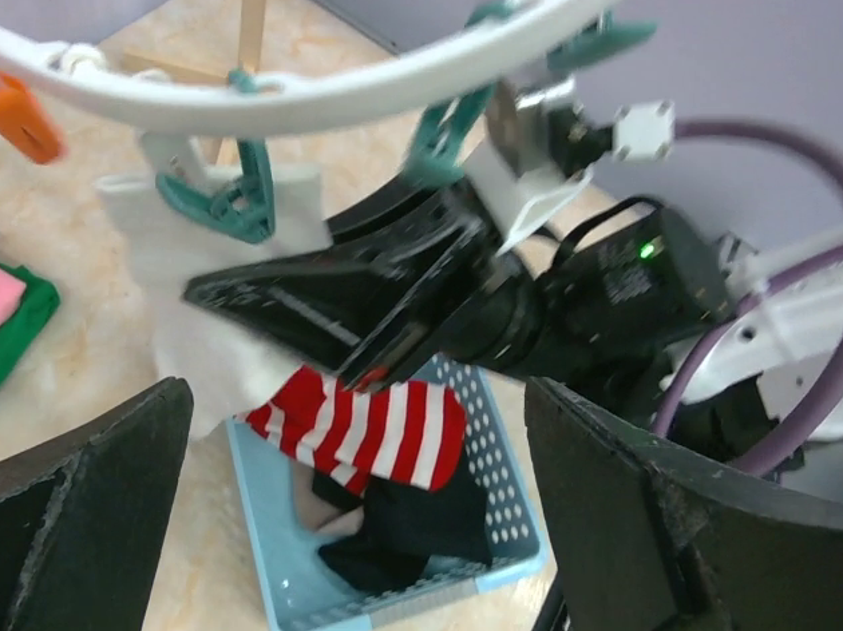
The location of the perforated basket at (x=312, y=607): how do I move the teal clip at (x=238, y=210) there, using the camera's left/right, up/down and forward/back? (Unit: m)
0.009m right, 0.263m down and 0.231m forward

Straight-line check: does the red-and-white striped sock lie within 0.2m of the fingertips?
no

